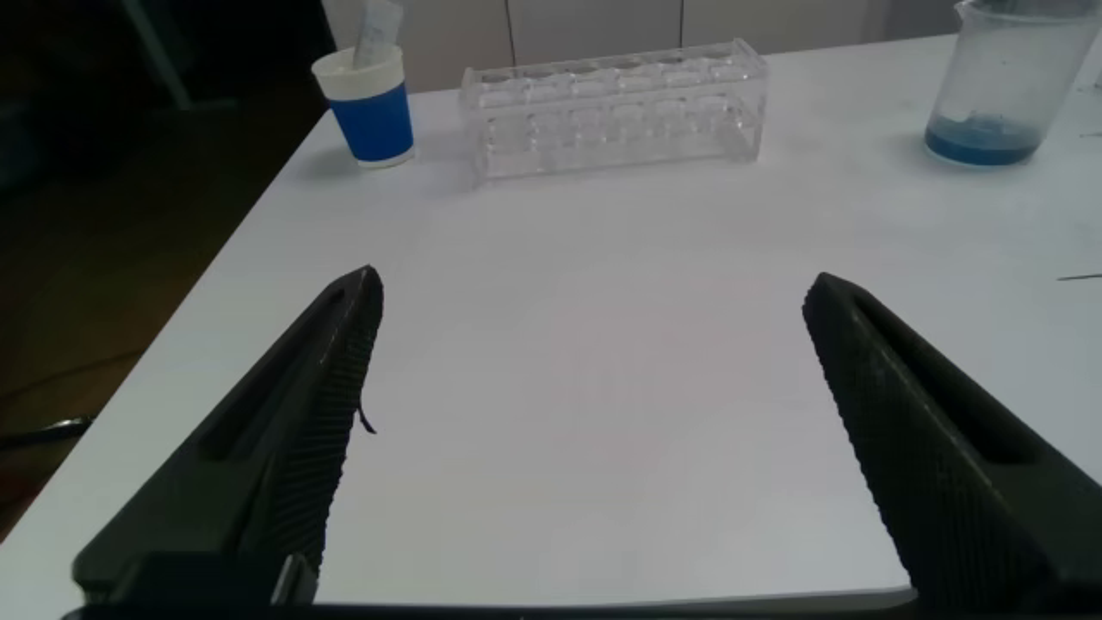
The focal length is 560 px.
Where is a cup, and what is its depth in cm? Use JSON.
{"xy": [365, 92], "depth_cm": 46.7}
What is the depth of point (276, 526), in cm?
7.3
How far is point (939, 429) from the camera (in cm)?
7.9
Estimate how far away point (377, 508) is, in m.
0.254
